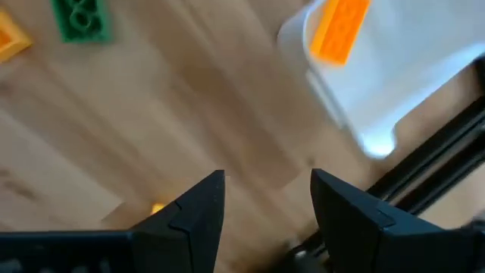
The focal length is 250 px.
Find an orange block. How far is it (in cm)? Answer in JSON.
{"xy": [341, 26], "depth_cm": 22.4}
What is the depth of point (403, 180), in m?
0.317
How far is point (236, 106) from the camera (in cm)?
25.2
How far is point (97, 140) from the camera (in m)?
0.231
